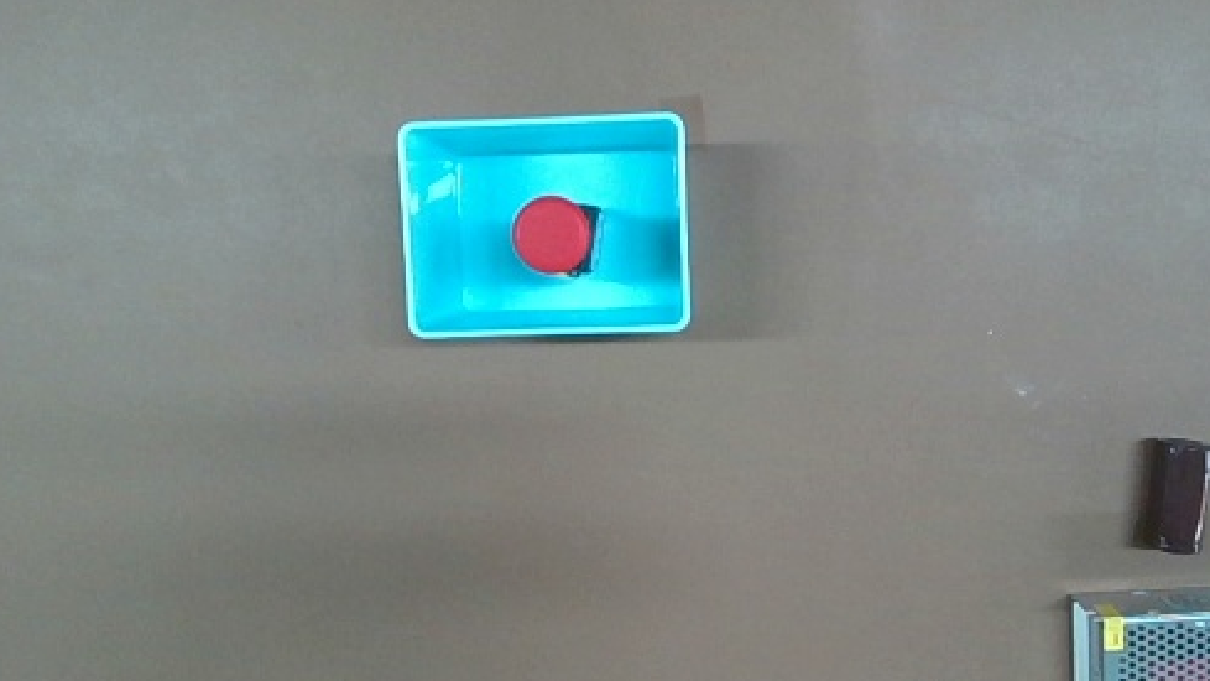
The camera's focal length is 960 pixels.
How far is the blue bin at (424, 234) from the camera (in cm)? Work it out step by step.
Real span ≈ 15.7 cm
Opposite edges: (404, 233), (688, 221)
Span in the image = √((688 - 404)² + (233 - 221)²) = 284 px
Depth = focal length × real span / span in the image = 960 × 15.7 / 284 = 53.1 cm
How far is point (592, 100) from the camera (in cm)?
54.4
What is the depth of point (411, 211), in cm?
48.7
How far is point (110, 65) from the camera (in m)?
0.552
